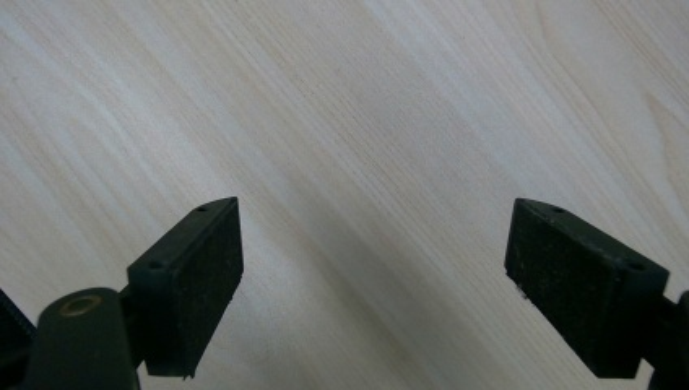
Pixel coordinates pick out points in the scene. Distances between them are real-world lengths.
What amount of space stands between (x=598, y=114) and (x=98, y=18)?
213mm

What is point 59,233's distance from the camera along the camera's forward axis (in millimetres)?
144

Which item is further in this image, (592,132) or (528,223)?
(592,132)

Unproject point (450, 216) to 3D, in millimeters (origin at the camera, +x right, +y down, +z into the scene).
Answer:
(45, 9, 149)

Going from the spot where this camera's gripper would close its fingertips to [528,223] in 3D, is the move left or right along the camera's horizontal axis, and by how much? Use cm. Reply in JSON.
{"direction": "right", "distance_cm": 3.8}

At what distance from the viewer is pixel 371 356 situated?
5.83 inches

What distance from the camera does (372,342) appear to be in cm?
14.8

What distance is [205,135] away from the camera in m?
0.145

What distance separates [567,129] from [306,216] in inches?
4.62

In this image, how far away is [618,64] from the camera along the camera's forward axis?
0.150 metres

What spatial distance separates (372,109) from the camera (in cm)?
14.7

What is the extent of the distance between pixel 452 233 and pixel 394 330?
4.8cm

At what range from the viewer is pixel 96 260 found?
0.473 feet

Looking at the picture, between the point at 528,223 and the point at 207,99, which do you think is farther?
the point at 207,99

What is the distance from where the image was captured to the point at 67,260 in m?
0.144

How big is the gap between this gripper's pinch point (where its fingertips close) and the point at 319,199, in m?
0.040

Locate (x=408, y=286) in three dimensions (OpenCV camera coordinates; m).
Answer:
(0.027, 0.039, 0.148)

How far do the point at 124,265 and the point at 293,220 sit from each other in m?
0.072

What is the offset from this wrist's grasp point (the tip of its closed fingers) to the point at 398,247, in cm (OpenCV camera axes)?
(1.4, 1.6, 3.6)

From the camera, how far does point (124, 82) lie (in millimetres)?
144

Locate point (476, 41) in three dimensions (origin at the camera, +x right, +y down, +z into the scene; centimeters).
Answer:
(5.6, -6.5, 14.8)

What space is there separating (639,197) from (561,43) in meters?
0.074

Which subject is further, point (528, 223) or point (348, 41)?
point (348, 41)

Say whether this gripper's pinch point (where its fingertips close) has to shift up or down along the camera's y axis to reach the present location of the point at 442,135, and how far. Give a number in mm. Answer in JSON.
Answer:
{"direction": "up", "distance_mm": 31}
